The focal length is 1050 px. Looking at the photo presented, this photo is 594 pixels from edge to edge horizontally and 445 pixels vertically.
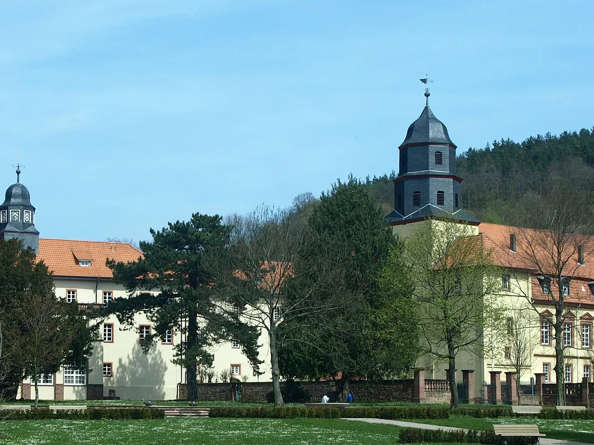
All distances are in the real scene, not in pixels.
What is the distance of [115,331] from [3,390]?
3106 centimetres

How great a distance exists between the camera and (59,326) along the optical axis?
53003mm

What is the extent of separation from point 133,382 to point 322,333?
22.8 m

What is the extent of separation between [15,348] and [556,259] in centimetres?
3395

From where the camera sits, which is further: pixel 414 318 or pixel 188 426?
pixel 414 318

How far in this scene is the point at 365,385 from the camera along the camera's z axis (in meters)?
60.5

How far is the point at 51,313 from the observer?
5447cm

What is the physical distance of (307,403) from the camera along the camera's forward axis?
5975 centimetres

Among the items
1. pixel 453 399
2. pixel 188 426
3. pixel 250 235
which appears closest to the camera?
pixel 188 426

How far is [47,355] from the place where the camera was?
4995 cm

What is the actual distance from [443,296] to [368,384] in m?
9.17

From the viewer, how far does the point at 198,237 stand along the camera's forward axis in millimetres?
63954

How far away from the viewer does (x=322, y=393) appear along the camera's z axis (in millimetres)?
62017

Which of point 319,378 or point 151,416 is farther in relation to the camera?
point 319,378

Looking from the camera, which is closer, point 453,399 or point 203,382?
point 453,399

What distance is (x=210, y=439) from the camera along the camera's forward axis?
32.2 m

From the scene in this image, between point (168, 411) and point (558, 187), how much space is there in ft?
99.1

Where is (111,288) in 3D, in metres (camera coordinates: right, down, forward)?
(-14.12, 5.03, 79.10)

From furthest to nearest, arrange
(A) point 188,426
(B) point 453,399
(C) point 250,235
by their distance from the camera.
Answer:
(C) point 250,235 → (B) point 453,399 → (A) point 188,426

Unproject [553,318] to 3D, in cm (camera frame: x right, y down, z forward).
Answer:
(1769, 662, 7242)

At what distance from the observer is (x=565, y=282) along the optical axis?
2656 inches

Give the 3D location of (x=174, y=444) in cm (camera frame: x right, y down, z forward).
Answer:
(-362, 654, 3066)

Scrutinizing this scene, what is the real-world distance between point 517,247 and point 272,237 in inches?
866
